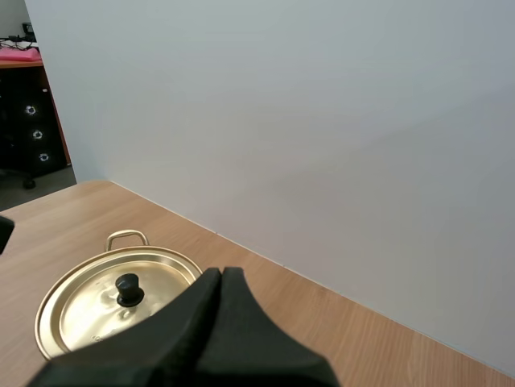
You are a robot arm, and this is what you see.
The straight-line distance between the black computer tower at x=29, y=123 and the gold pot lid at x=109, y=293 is 167 cm.
